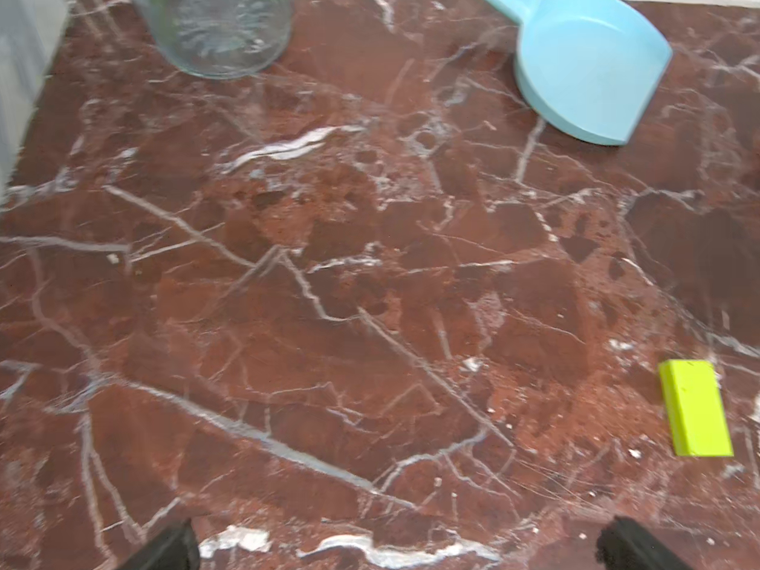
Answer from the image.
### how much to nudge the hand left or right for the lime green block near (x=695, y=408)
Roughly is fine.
20 centimeters right.

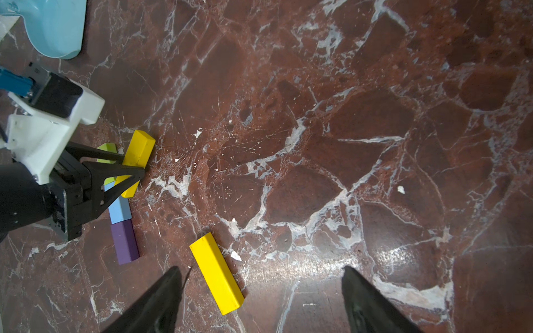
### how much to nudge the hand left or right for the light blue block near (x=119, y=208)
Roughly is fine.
22 centimeters left.

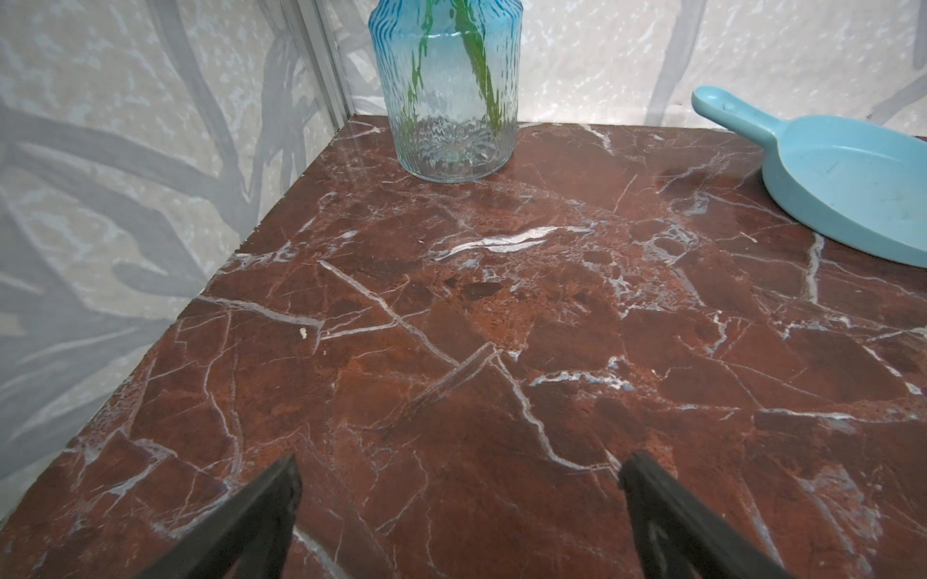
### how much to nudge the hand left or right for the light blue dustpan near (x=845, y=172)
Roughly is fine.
32 centimeters right.

